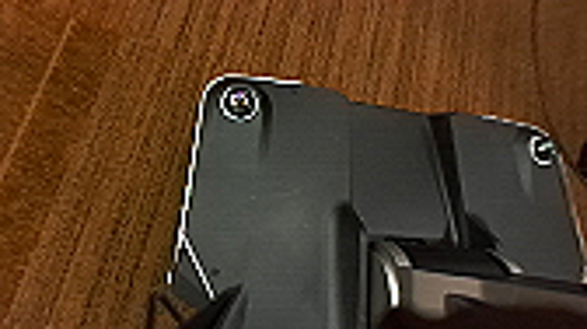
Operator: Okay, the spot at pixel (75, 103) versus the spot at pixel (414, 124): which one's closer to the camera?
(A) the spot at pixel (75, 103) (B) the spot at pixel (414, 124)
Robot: B
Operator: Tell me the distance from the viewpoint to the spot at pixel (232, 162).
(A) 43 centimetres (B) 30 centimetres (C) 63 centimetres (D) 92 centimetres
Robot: A
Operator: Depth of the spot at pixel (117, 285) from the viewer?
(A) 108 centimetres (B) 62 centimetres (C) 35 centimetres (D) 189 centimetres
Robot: B
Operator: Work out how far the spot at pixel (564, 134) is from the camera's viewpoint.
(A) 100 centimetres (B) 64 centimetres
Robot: A
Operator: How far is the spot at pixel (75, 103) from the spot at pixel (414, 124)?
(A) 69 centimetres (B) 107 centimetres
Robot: A
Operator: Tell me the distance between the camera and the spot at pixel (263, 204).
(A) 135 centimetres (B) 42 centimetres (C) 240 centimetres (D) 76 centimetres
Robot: B
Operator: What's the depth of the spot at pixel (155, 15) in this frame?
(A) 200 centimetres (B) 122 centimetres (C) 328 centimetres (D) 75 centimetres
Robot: D
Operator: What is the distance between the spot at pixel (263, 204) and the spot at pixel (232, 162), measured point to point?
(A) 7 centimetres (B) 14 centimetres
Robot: A
